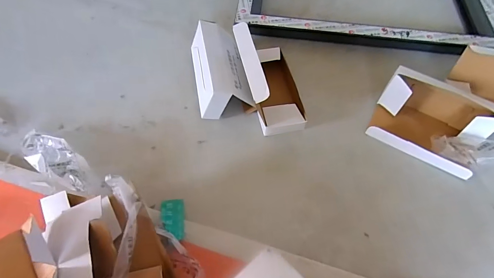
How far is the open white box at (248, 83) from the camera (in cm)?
67.0
